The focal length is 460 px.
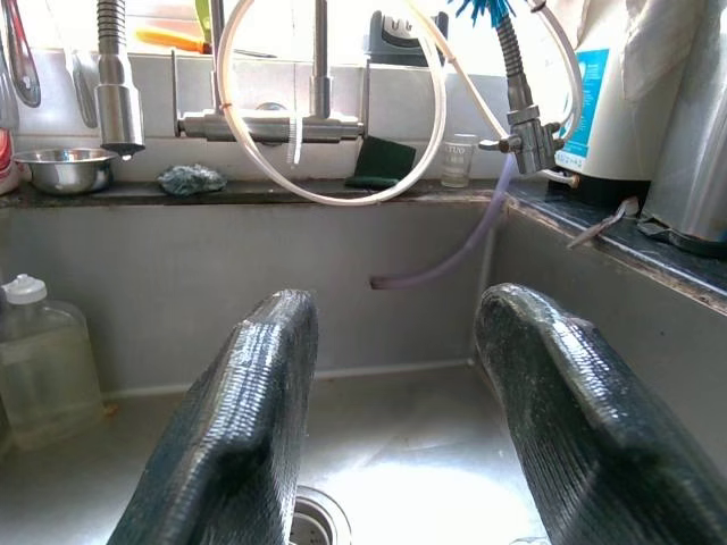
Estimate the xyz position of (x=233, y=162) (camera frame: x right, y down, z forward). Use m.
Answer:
(-0.144, -0.122, 0.487)

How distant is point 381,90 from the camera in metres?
0.499

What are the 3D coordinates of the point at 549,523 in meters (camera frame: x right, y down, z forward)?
(0.030, 0.040, 0.072)

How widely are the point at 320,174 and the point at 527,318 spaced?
1.551 ft

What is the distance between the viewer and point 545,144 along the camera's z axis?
378 millimetres

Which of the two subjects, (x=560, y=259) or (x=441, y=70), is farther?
(x=441, y=70)

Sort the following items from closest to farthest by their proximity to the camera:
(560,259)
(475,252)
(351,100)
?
(560,259) < (351,100) < (475,252)

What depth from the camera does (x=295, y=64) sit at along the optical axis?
48.1cm

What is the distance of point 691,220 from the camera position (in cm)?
34.8

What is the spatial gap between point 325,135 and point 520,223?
0.746ft

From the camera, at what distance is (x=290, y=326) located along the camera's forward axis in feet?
0.246

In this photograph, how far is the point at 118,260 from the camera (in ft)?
1.519

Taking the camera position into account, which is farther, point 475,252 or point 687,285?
point 475,252

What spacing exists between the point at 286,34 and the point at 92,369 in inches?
15.93

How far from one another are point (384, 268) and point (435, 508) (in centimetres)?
25.5

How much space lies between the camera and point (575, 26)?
0.463 meters

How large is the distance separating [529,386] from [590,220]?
1.284 feet

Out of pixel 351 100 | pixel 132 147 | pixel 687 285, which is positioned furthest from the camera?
pixel 351 100

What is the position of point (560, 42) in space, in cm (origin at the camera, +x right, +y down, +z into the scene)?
(17.5, -21.0, 40.0)

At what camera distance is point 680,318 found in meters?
0.301

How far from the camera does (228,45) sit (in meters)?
0.421

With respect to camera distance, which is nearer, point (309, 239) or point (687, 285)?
point (687, 285)

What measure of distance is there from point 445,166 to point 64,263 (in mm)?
425
